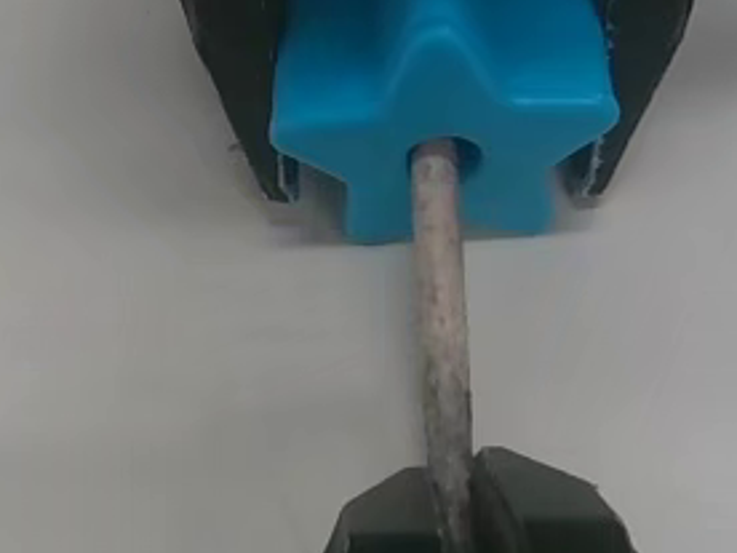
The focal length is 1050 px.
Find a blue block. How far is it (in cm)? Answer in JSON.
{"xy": [444, 20], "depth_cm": 9.0}
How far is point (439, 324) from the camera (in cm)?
10.3
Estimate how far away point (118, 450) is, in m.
0.10
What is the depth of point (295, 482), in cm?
10.3
